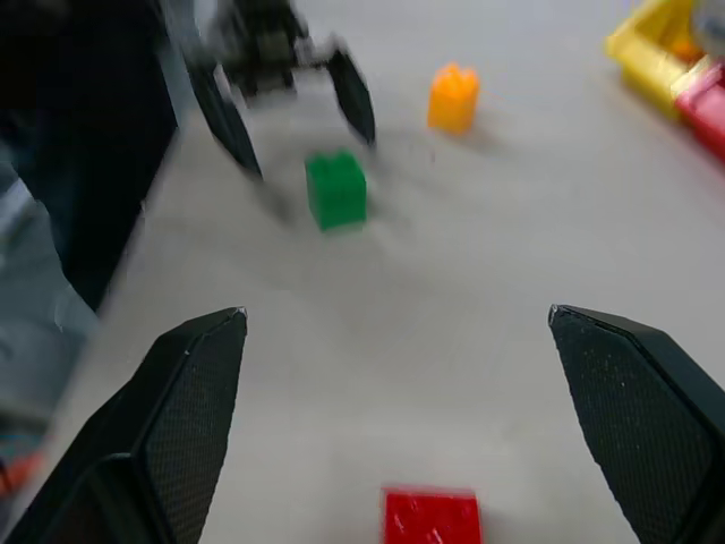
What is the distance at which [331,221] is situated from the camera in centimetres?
27.8

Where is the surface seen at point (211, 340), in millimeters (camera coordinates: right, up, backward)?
(-26, -12, -79)

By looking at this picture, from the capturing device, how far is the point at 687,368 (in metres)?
0.07

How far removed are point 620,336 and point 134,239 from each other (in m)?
0.28

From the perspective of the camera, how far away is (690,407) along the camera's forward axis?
0.201 feet

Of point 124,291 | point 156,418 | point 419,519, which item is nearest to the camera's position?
point 156,418

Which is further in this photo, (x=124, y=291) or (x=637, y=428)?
(x=124, y=291)

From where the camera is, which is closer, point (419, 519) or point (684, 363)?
point (684, 363)

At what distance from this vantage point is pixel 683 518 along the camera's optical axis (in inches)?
2.46

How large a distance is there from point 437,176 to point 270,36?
143 millimetres

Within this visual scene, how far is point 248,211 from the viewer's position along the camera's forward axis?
11.55 inches

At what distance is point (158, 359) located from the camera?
0.07m

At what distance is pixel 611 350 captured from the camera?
3.13 inches

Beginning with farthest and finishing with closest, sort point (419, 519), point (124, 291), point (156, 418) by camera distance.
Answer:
point (124, 291) → point (419, 519) → point (156, 418)

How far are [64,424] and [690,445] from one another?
228mm

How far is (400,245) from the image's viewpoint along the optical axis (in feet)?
0.90

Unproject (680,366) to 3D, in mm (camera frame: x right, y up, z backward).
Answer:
(49, -15, -68)

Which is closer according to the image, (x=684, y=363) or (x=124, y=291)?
(x=684, y=363)

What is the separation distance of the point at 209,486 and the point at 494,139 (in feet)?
1.12

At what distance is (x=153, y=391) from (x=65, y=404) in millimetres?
182

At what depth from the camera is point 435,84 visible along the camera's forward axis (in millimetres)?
352

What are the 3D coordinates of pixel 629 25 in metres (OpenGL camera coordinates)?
(0.256, 0.232, -0.420)
